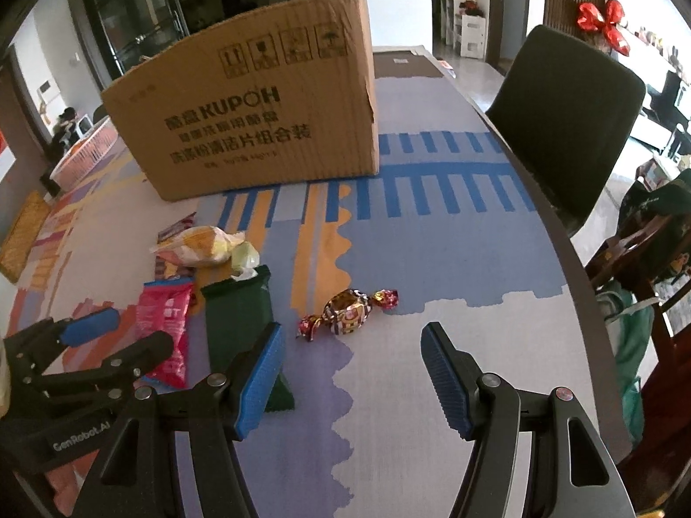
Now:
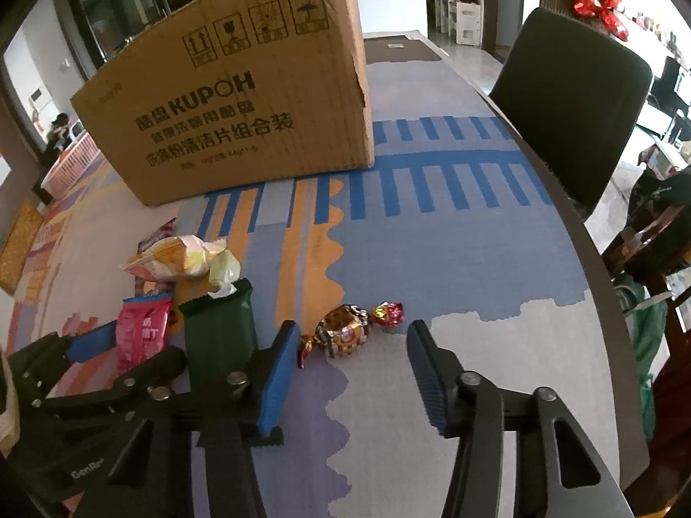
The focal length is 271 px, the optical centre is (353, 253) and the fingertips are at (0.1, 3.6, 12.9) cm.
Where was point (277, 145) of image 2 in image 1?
[295, 152]
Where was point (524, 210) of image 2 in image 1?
[509, 215]
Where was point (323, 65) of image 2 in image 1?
[340, 85]
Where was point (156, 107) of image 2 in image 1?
[187, 110]
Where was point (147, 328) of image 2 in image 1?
[169, 307]
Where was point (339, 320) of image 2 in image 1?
[343, 301]
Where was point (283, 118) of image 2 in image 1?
[303, 128]
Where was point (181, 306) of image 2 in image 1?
[203, 288]
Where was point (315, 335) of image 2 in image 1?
[323, 314]
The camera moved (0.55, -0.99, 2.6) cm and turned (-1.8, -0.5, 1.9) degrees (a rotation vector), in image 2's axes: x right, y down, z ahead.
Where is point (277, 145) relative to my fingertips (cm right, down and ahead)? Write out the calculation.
In image 1: (295, 152)
Lens distortion: too large to triangulate
Depth by eye ≈ 16.9 cm
Right of the camera ≈ -5.2 cm
Down from the camera ≈ -7.4 cm
Offset = (right, down, depth) - fingertips = (-5.2, -7.4, 16.9) - (0.1, 3.6, 12.9) = (-5.3, -11.0, 4.0) cm
Between the fingers? no
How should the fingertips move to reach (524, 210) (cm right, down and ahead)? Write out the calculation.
In image 1: (509, 215)
Lens distortion: too large to triangulate
Depth by eye ≈ 15.8 cm
Right of the camera ≈ 11.8 cm
Down from the camera ≈ -3.0 cm
Offset = (right, down, depth) - fingertips = (11.8, -3.0, 15.8) - (0.1, 3.6, 12.9) = (11.7, -6.6, 2.9) cm
Between the fingers? no
